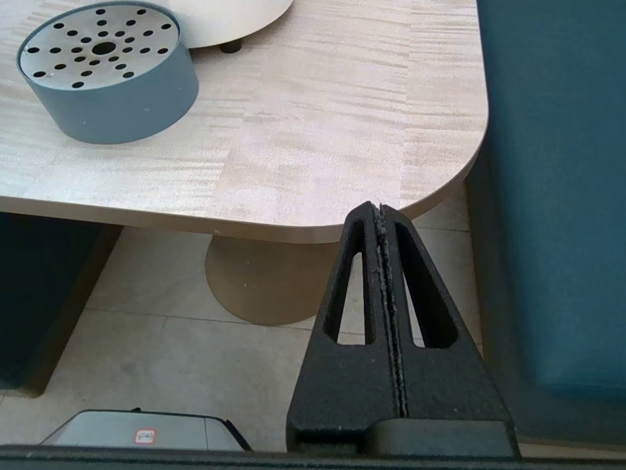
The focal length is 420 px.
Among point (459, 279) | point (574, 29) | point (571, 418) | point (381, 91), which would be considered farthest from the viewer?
point (459, 279)

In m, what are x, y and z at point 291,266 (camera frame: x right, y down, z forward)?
(-0.053, 0.079, 1.055)

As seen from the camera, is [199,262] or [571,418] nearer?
[571,418]

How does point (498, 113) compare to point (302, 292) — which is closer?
point (498, 113)

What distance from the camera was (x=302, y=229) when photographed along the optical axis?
0.283 m

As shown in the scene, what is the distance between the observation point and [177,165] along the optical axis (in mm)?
318

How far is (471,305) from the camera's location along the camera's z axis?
3.266 feet

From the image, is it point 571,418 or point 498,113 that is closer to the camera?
point 571,418

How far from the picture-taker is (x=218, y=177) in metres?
0.309

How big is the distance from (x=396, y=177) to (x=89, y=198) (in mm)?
218

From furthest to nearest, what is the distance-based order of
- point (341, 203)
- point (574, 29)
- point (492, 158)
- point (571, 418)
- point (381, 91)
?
point (574, 29), point (492, 158), point (571, 418), point (381, 91), point (341, 203)

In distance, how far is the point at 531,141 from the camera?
675 millimetres

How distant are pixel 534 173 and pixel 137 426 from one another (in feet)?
2.503

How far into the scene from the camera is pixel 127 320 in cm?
103.3

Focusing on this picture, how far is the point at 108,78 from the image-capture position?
305 millimetres

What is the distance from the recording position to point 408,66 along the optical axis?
1.199 ft

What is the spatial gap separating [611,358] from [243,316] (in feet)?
2.451

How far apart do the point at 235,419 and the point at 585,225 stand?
74.8 cm

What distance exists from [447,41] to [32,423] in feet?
3.519

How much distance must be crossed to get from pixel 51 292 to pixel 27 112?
656mm

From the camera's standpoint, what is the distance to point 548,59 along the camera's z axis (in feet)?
2.585

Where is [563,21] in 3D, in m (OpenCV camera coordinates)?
(0.529, -0.451, 0.855)

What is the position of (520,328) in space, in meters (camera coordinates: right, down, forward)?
(0.283, 0.127, 0.557)
